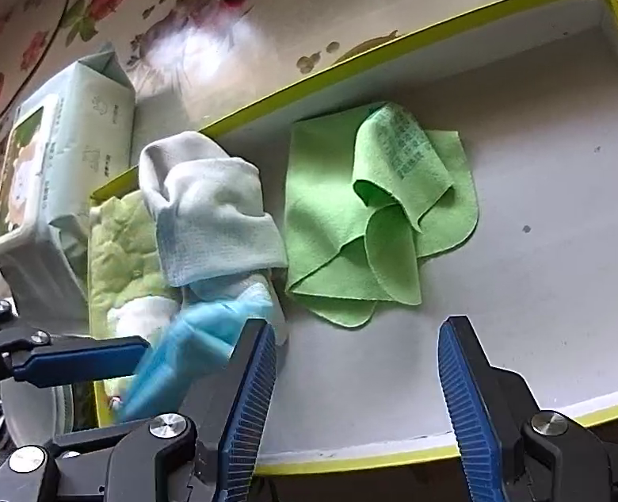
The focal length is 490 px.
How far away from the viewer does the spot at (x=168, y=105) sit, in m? 0.296
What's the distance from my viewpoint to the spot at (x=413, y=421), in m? 0.182
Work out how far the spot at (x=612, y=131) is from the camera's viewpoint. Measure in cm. 15.9
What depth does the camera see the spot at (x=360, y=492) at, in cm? 19.0
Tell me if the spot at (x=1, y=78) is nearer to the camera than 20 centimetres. No.
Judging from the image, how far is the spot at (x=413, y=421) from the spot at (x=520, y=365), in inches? 1.9
